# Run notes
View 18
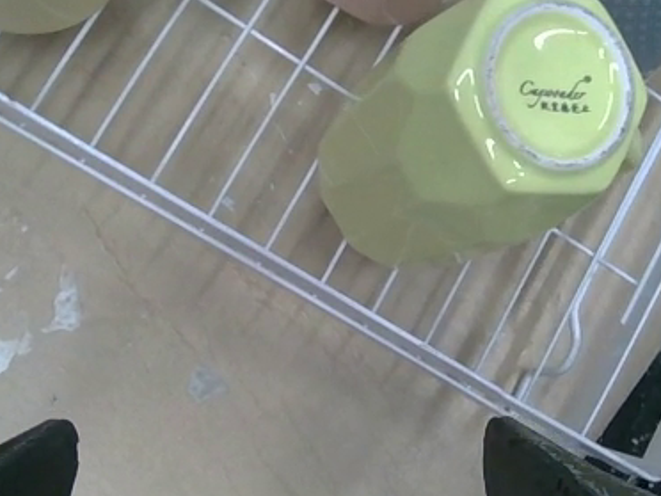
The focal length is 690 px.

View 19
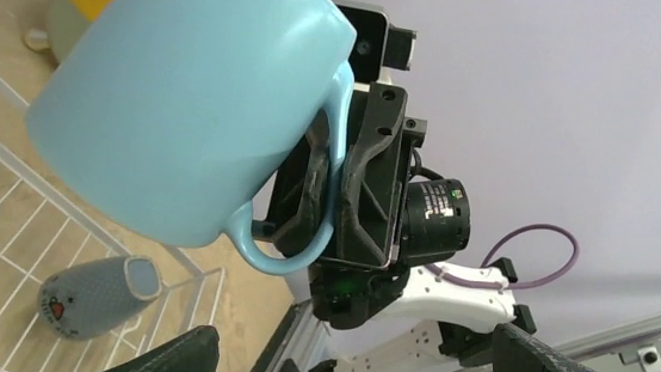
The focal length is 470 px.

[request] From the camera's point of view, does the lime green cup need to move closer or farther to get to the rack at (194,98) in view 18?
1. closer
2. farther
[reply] 2
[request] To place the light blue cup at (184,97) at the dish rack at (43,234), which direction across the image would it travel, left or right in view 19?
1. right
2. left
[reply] 2
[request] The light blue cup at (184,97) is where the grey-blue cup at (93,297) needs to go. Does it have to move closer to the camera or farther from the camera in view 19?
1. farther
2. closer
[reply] 2
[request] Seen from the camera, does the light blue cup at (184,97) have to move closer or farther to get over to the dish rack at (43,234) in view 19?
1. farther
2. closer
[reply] 1
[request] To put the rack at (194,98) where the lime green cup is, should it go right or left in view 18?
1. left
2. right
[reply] 2
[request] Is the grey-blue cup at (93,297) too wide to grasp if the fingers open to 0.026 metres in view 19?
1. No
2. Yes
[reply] 2
